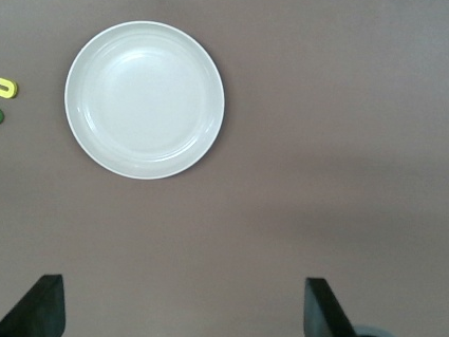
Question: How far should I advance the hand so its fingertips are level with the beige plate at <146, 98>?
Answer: About 37.9 centimetres

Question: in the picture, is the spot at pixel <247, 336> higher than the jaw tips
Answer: No

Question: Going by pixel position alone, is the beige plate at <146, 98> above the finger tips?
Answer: Yes

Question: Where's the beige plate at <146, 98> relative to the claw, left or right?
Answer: Left

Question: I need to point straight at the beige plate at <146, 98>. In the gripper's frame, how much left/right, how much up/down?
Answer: Left 7.5 centimetres; up 6.7 centimetres

